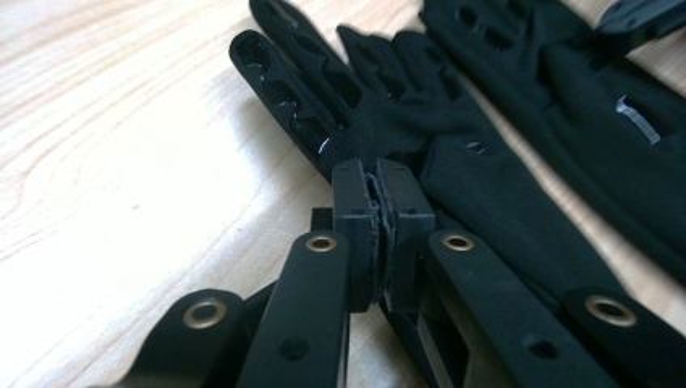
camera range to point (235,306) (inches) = 2.4
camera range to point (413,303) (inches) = 3.4
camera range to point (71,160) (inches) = 4.9
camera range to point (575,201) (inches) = 6.1
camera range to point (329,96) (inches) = 5.2
